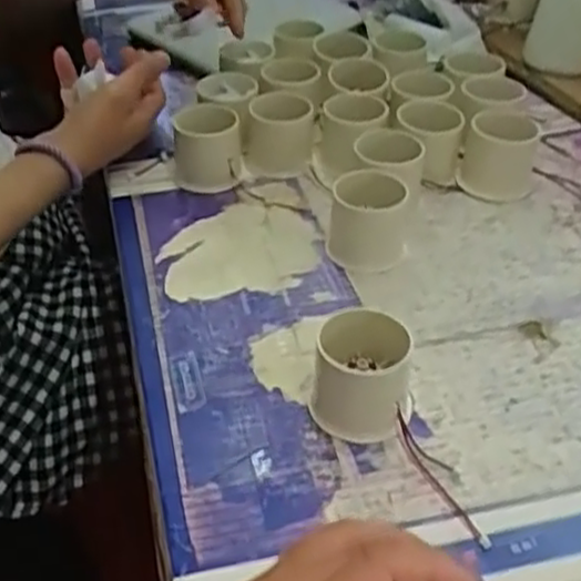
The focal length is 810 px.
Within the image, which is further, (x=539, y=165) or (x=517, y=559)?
(x=539, y=165)

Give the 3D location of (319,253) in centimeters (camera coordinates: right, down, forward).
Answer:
(2.1, -2.6, 57.6)

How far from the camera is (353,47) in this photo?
0.739 m

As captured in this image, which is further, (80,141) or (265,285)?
(80,141)

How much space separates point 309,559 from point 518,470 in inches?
5.66

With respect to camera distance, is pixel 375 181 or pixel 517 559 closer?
pixel 517 559

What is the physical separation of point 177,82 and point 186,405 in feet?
1.248

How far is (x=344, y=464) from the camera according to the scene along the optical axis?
1.419 feet

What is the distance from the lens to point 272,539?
1.293 ft

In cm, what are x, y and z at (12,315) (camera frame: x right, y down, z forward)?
(-22.3, 2.0, 64.2)

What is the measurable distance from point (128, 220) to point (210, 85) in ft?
0.469

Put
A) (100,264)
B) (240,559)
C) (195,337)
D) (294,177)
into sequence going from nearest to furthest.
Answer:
(240,559)
(195,337)
(294,177)
(100,264)

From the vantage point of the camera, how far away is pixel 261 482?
0.420 m

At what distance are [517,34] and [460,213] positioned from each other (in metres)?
0.312

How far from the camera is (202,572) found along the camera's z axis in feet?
1.259

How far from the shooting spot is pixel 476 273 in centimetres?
55.6

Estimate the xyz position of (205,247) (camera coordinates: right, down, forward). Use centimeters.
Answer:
(-6.0, -3.0, 57.1)

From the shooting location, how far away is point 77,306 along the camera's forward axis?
673 millimetres

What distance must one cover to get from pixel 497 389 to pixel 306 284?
0.145 meters

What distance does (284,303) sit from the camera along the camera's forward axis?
1.736ft

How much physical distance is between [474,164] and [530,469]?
0.918 ft

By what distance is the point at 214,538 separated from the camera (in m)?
0.397

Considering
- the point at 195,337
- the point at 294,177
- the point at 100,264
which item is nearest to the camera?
the point at 195,337
